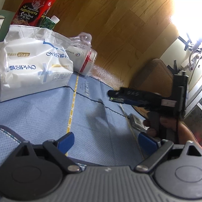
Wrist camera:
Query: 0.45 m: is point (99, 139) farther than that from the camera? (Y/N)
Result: N
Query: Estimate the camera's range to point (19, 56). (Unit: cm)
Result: 12.4 cm from the camera.
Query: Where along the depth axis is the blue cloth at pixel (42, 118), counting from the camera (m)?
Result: 0.148 m or so.
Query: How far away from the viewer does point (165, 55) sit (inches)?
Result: About 19.0 in.
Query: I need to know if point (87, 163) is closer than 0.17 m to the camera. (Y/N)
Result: Y
